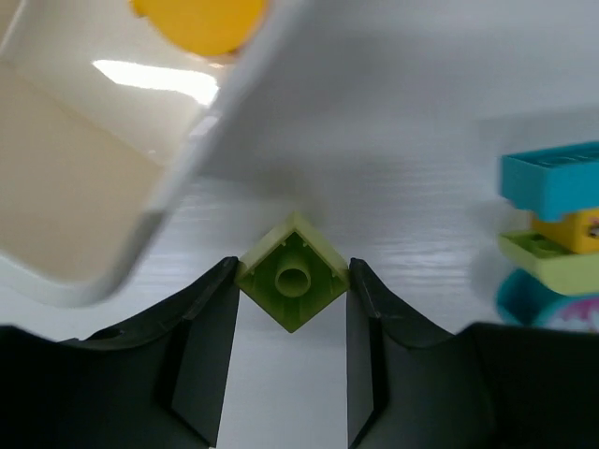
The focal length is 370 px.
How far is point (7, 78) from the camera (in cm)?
14.3
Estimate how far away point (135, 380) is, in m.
0.061
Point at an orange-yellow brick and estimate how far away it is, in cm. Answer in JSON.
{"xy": [577, 233], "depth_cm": 14.8}
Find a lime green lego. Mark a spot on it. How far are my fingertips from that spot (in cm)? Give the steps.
Where the fingertips would meet: pixel (284, 269), depth ≈ 14.9 cm
Lime green lego: pixel (292, 273), depth ≈ 14.3 cm
Forward = object depth - fingertip depth = 14.3 - 14.9 = -0.6 cm
Right of the fingertips ≈ 0.3 cm
Down from the fingertips ≈ 0.1 cm
Distance = sqrt(forward^2 + right^2 + down^2) = sqrt((-0.6)^2 + 0.3^2 + 0.1^2) = 0.7 cm
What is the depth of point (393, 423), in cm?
6.3
